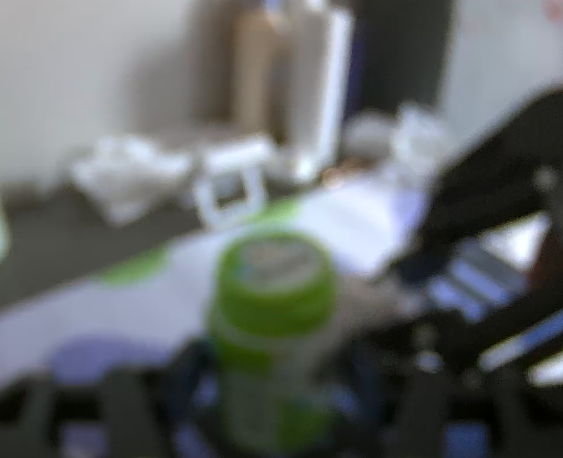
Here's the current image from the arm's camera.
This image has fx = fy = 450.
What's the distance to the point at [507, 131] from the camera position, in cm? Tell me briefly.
From the lens, the point at [507, 131] is about 16.8 cm away.
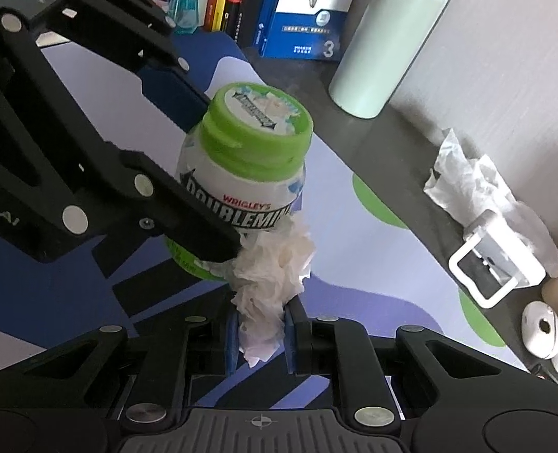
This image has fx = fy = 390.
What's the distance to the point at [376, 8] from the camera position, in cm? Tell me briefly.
From the lens, the point at [376, 8] is about 30.3 cm away.
